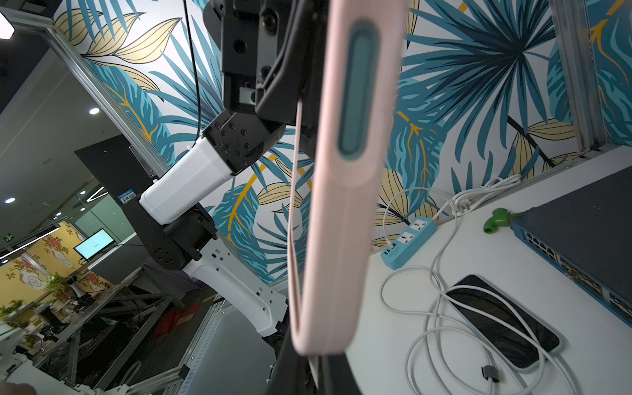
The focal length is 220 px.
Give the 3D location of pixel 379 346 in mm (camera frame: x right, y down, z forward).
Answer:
(136, 279, 436)

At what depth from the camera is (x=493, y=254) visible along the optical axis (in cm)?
45.1

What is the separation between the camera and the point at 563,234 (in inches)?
14.30

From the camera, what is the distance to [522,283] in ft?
1.257

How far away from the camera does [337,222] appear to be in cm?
5.4

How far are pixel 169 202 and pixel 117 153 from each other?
0.578m

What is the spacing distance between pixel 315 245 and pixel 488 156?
720mm

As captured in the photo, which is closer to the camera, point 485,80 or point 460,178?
point 485,80

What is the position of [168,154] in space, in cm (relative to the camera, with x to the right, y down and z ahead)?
(-43.0, -11.2, 67.0)

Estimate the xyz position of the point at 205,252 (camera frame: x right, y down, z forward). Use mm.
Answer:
(-178, 92, 376)

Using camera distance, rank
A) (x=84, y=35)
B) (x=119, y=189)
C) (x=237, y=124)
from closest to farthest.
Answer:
(x=237, y=124) < (x=84, y=35) < (x=119, y=189)

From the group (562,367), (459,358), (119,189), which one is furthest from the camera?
(119,189)

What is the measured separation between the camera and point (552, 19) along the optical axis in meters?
0.471

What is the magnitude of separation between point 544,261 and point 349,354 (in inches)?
15.49

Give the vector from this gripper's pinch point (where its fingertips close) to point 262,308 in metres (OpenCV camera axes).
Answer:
(-0.090, 0.149, 0.319)

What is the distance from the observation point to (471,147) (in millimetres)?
584

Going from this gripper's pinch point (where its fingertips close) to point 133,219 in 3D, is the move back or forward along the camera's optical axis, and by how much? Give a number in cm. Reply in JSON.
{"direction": "forward", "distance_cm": 24.5}

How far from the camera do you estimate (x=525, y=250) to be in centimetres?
42.1

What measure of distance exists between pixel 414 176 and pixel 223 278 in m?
0.538

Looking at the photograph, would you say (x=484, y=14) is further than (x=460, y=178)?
No

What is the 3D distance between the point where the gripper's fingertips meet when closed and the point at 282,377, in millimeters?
35

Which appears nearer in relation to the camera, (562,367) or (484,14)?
(562,367)

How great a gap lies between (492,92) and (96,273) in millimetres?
1219

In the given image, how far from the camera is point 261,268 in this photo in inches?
32.28

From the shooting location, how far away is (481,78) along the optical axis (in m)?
0.522

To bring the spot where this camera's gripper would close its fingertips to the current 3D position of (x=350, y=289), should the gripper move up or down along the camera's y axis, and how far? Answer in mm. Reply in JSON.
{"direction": "up", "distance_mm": 27}

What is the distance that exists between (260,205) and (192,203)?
391 mm
